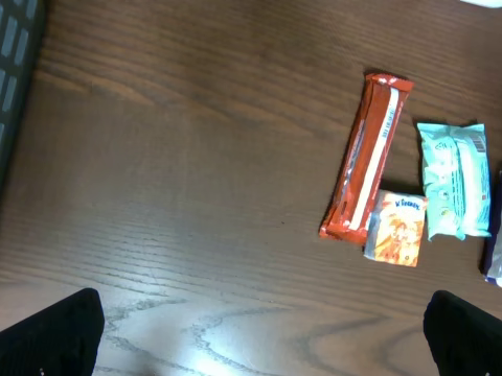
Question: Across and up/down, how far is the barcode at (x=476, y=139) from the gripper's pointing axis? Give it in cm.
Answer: right 21.8 cm; down 3.3 cm

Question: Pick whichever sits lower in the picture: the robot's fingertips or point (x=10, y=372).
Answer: point (x=10, y=372)

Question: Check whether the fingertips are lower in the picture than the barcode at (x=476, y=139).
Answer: yes

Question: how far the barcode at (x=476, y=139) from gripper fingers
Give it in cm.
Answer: 34.0 cm

